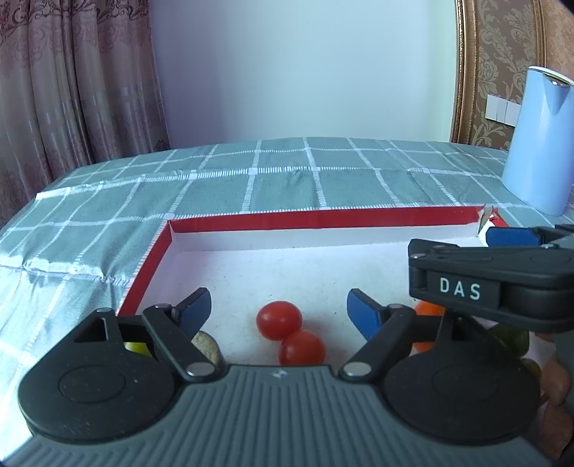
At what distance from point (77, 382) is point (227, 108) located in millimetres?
1150

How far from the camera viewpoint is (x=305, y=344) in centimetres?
13.7

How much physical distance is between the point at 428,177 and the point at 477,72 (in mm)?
677

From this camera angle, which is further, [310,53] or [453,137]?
[310,53]

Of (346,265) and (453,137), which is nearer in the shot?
(346,265)

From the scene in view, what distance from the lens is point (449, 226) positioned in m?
0.228

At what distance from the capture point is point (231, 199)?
330 millimetres

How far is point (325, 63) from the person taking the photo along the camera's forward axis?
33.33 inches

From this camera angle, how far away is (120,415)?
0.039m

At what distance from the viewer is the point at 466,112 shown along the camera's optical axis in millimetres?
692

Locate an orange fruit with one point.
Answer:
(427,308)

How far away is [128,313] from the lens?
0.153 meters

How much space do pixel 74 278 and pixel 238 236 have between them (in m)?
0.183

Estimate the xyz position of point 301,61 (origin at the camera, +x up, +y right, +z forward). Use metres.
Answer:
(0.622, 0.082, 0.866)

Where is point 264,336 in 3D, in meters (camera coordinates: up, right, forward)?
(-0.069, -0.009, 0.158)

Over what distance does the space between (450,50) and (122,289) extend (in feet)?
3.680

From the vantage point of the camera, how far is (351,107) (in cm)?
92.1

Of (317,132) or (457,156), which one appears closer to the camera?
(457,156)
